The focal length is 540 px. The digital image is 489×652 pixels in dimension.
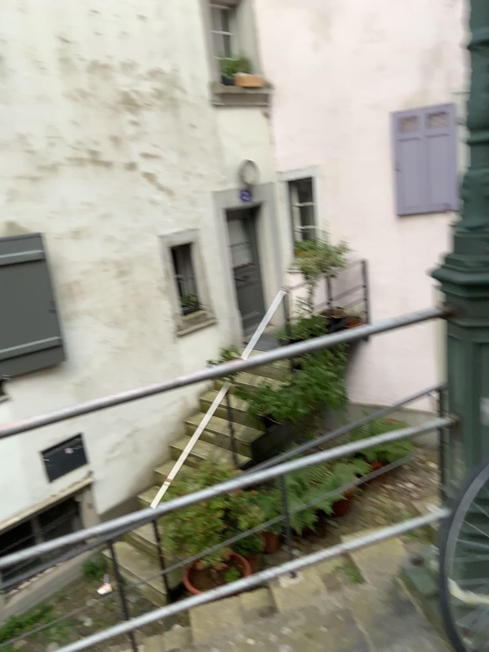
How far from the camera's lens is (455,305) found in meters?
1.36

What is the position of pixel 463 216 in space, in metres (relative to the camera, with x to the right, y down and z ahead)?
(0.54, -0.27, 1.34)

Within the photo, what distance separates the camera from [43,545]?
1306 mm

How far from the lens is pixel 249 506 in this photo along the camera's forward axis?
450 cm

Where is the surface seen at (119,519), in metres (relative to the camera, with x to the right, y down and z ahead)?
(-0.33, 0.52, 1.44)

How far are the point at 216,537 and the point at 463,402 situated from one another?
321 centimetres

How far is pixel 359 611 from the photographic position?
1690 mm

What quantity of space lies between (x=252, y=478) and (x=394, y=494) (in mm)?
2676

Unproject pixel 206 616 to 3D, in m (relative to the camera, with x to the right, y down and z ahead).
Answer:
(-0.24, 1.81, 3.35)

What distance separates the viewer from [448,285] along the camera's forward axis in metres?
1.35

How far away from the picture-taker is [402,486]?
406cm

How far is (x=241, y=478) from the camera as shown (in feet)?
5.33

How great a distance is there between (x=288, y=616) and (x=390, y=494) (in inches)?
95.5

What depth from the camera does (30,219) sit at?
488cm

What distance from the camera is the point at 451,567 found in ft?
5.41
